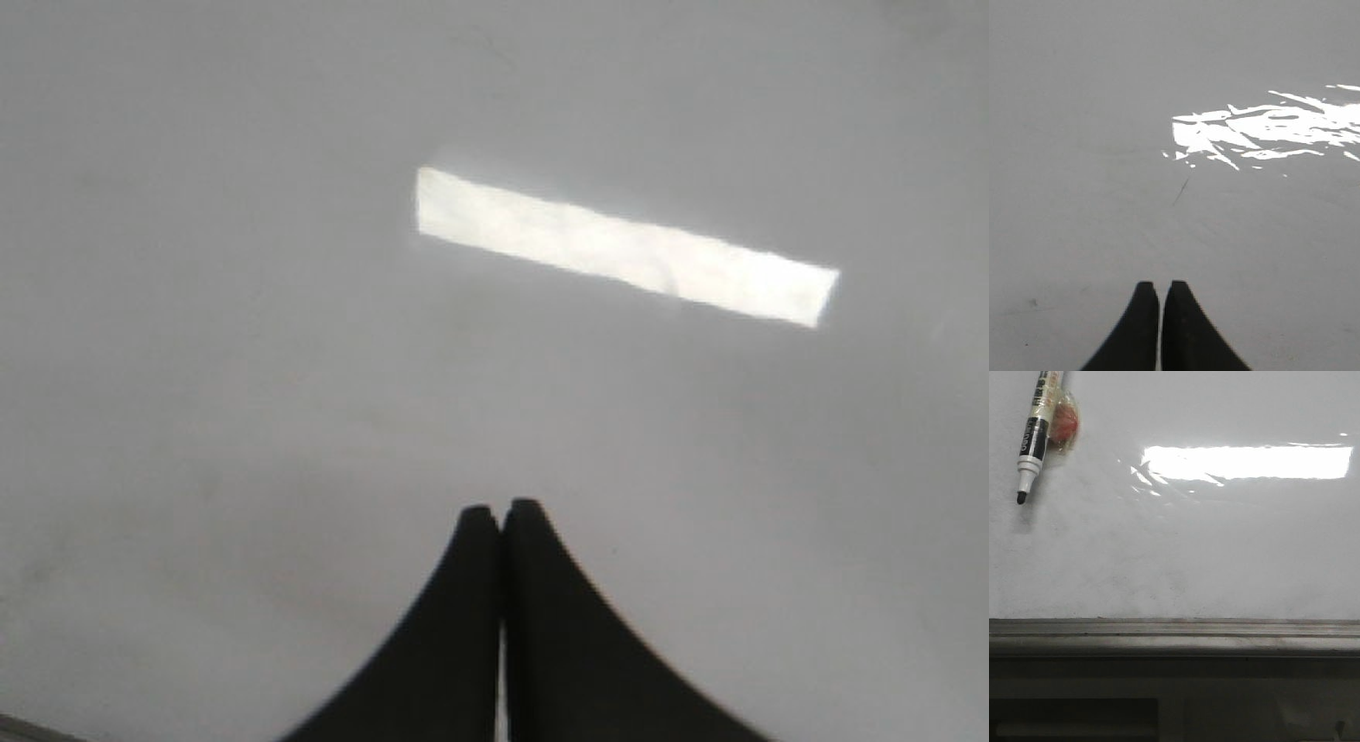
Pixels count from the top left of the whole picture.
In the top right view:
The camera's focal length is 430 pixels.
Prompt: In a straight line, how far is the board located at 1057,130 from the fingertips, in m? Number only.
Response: 0.135

